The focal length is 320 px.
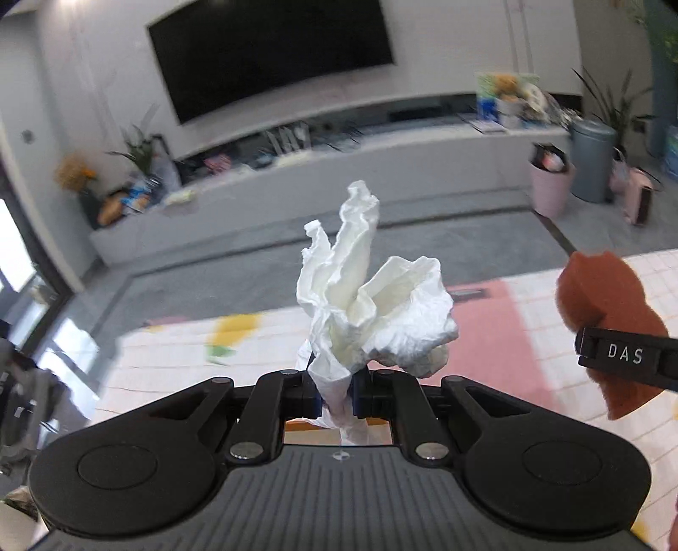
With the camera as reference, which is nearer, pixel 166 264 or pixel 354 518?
pixel 354 518

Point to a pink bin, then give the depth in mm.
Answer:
[551,186], 1081 mm

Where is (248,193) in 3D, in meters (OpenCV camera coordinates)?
(-0.482, -0.457, 1.553)

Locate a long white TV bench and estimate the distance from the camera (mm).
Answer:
[339, 169], 1460 mm

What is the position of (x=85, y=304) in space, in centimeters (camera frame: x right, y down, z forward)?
(-169.6, 14.9, 158.9)

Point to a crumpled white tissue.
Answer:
[373,305]

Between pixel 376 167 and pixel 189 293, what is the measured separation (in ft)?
3.501

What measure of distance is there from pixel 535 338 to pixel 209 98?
5.657ft

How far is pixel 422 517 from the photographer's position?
0.045m

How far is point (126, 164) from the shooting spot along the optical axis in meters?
1.660

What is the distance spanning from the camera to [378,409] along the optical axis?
0.307 feet

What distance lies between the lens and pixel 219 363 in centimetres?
43.5

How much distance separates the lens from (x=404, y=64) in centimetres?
131.3

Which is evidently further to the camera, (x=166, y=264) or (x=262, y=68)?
(x=166, y=264)

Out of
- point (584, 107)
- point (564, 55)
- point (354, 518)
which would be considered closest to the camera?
point (354, 518)

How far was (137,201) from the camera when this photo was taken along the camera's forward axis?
64.46 inches

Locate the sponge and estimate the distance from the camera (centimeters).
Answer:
(601, 305), 17.2 centimeters

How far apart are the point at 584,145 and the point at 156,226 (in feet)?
7.838

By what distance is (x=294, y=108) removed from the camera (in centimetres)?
149.6

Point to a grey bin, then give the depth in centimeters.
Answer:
(593,161), 108.1 centimeters

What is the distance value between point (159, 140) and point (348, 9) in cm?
130.3

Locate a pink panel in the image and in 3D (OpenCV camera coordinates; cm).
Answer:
[487, 339], at (18.5, 7.2, 36.8)

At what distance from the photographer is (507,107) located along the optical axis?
1.286m
